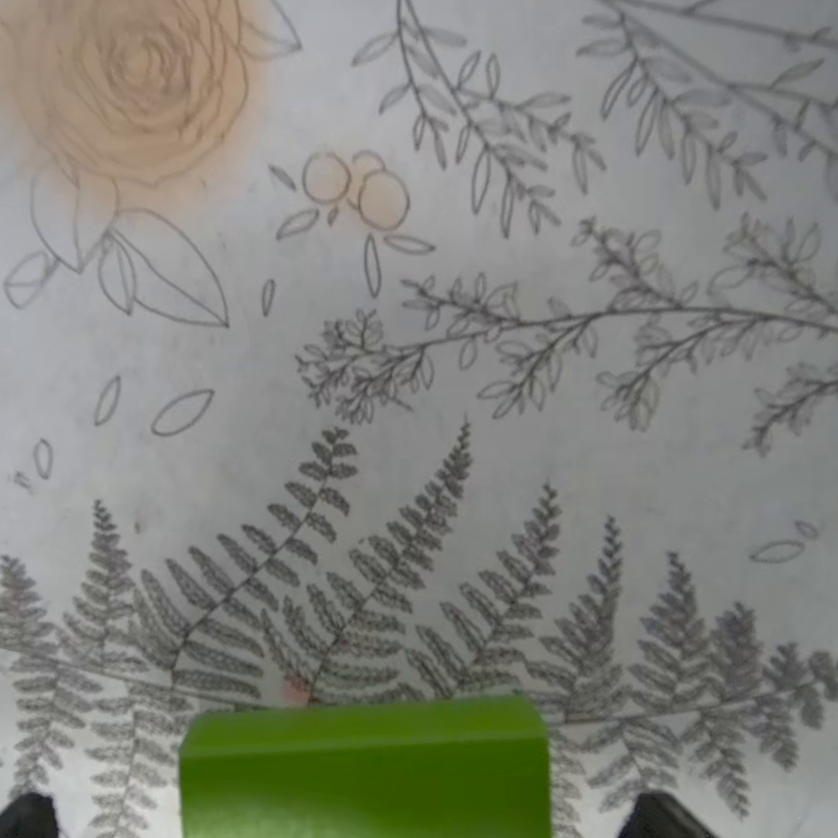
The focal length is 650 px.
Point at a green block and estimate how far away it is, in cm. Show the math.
Pixel: (361, 815)
Endpoints: (183, 824), (549, 805)
Size in pixels = sqrt((549 - 183)^2 + (824 - 805)^2) = 366 px
Physical size: about 6.1 cm
Distance = focal length * physical size / size in pixels = 650 * 6.1 / 366 = 10.8 cm
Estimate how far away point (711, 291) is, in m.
0.118
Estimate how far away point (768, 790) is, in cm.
12.2
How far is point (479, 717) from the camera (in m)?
0.111
